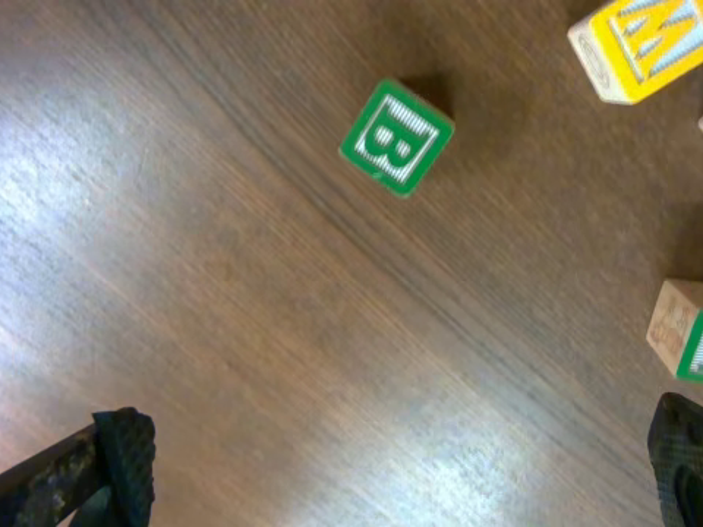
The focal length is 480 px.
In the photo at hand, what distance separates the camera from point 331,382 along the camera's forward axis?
24.1 centimetres

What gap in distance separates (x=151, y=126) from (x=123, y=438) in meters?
0.166

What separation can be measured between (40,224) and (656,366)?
300 mm

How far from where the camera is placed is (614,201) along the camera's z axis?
183 mm

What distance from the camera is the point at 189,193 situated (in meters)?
0.222

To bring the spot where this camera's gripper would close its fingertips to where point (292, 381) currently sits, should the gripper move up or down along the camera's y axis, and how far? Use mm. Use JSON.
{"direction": "down", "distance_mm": 26}

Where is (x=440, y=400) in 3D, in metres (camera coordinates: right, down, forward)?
(0.044, 0.068, 0.232)

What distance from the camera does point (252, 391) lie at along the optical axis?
0.254m

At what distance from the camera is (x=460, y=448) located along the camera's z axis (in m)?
0.239

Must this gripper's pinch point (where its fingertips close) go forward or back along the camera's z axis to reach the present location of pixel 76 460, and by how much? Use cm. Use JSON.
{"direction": "back", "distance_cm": 2.1}

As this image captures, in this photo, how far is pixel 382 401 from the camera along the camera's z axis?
0.785ft

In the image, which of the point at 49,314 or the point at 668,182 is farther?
the point at 49,314

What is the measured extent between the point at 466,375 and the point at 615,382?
0.068 m

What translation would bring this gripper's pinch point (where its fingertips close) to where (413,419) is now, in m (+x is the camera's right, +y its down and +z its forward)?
(0.025, 0.045, 0.144)

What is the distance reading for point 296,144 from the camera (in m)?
0.203

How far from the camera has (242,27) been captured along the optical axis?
19.2 centimetres

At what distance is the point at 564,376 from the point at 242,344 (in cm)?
15.7

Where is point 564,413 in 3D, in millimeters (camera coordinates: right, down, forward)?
(102, 72, 220)

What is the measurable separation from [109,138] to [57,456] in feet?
0.597

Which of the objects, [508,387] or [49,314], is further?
[49,314]

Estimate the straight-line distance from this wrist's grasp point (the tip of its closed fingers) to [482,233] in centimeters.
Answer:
12.4

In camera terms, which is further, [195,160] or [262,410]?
[262,410]

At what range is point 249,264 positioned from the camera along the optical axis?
228 millimetres

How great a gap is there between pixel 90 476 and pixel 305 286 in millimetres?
153

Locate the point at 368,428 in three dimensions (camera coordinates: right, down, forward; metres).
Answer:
(0.009, 0.086, 0.247)

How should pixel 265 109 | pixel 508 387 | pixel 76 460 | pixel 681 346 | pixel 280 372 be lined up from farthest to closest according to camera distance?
pixel 280 372
pixel 508 387
pixel 265 109
pixel 681 346
pixel 76 460

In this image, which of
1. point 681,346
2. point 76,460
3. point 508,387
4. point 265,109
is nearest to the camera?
point 76,460
